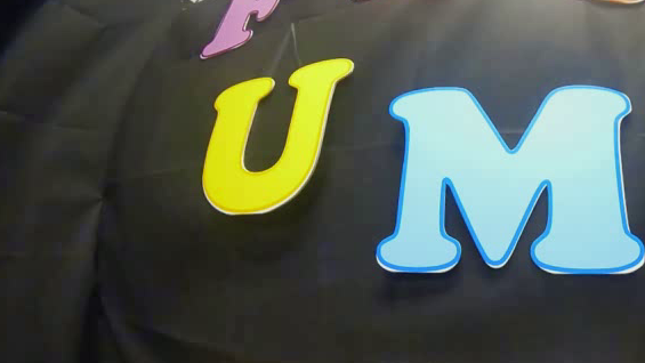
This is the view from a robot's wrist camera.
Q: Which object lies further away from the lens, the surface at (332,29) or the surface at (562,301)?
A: The surface at (332,29)
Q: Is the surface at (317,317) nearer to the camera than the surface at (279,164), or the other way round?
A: The surface at (317,317)
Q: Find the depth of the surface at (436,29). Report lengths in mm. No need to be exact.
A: About 545 millimetres
